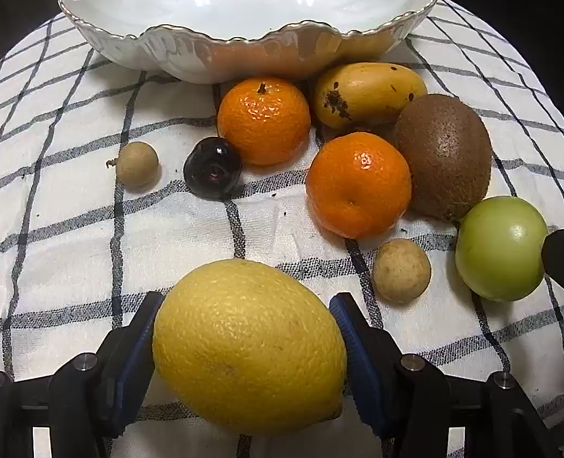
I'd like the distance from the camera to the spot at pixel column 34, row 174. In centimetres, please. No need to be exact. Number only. 16
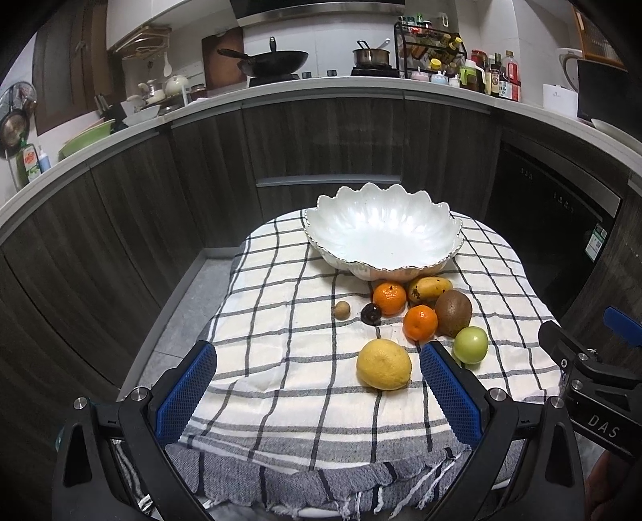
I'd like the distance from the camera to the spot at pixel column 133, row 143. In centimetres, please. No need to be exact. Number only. 64
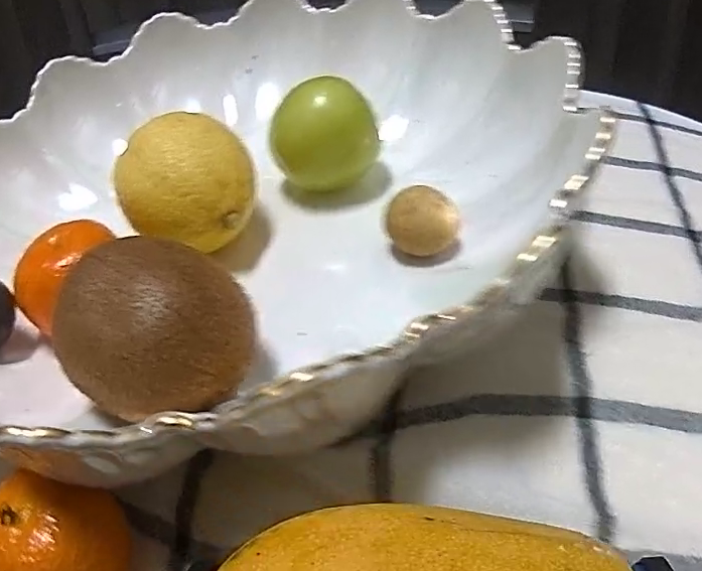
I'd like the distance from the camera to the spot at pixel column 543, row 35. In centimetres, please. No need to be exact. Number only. 68
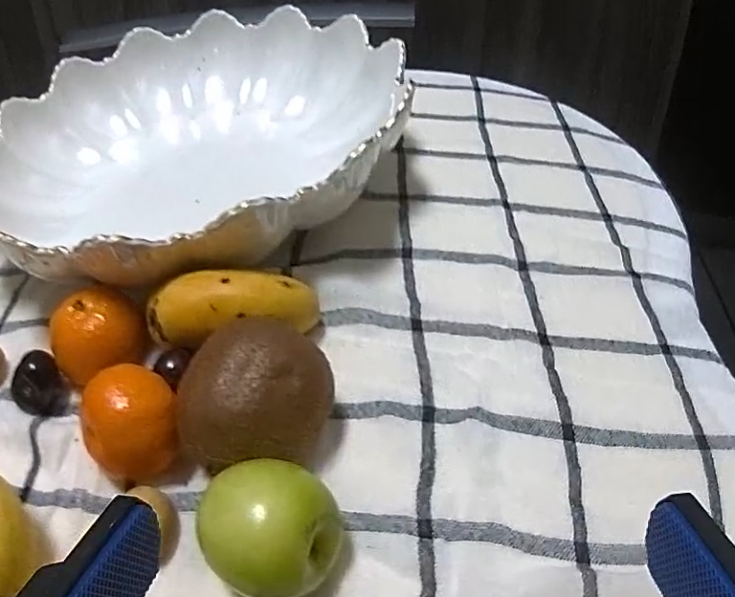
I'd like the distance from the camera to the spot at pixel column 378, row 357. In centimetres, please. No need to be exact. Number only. 27
